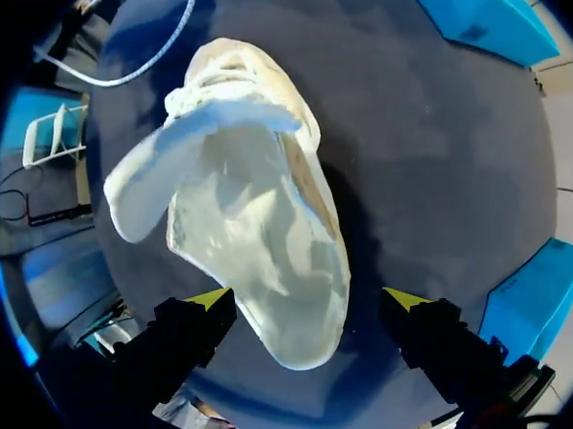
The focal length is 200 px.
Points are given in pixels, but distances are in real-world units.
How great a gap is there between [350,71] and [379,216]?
16.3cm

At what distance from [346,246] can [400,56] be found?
241 millimetres

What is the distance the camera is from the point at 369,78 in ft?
0.56

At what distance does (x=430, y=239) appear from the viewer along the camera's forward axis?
0.19 metres

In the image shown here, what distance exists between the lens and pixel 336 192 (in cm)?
19.7

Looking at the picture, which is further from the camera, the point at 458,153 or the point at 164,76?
the point at 164,76

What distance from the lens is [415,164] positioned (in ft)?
0.59

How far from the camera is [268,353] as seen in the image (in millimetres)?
244

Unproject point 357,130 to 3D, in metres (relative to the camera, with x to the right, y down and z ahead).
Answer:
(0.070, -0.086, 0.183)

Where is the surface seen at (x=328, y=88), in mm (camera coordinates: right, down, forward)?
(41, -131, 179)

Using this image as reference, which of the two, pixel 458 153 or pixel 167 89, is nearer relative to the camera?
pixel 458 153

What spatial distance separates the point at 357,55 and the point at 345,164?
135mm

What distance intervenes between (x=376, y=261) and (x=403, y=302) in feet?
0.43

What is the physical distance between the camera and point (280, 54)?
0.18m

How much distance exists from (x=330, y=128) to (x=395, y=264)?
0.17 meters

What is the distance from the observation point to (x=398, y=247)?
198 millimetres

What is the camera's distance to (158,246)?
23.4 cm

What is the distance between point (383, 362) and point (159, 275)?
1.195 feet

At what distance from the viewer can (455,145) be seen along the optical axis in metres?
0.17

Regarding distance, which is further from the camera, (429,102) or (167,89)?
(167,89)

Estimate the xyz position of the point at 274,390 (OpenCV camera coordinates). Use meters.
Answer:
(-0.032, 0.315, 0.263)
